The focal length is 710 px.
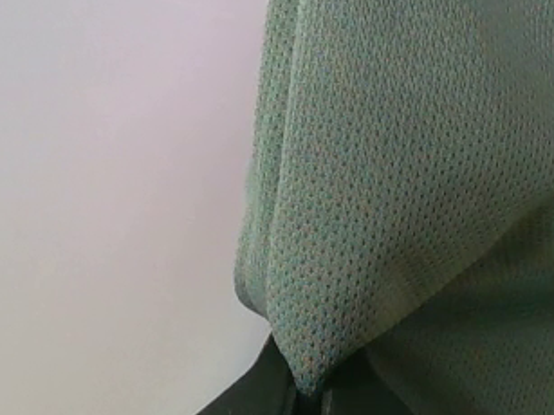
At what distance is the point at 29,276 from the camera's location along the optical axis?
356mm

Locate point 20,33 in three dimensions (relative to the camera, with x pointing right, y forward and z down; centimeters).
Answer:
(-10.8, 31.5, -7.4)

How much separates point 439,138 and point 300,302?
1.30 inches

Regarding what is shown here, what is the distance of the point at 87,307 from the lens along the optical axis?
381mm

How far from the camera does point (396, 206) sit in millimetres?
103

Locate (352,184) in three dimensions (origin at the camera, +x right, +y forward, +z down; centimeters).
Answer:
(1.1, 10.3, -0.3)

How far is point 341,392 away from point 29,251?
0.932 feet

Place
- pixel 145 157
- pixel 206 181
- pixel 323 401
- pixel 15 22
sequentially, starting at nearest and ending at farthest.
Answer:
pixel 323 401, pixel 15 22, pixel 145 157, pixel 206 181

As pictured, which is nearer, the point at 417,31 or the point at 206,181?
the point at 417,31

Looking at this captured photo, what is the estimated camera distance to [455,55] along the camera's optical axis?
0.112 meters

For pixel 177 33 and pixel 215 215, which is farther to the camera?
pixel 215 215

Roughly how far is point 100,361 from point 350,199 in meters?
0.326

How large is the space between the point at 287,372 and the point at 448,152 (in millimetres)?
42

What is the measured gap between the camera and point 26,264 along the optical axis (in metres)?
0.352

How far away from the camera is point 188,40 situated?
0.362 metres

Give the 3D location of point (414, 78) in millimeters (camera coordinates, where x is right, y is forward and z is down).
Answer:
(21, 109, -20)

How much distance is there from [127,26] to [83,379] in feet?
0.625

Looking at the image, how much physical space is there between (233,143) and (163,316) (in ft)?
0.351

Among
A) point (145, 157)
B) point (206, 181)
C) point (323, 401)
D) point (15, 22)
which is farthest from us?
point (206, 181)

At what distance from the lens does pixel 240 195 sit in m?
0.415

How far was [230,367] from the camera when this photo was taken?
45.6 centimetres

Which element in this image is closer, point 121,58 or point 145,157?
point 121,58

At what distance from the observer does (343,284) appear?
10.1 cm
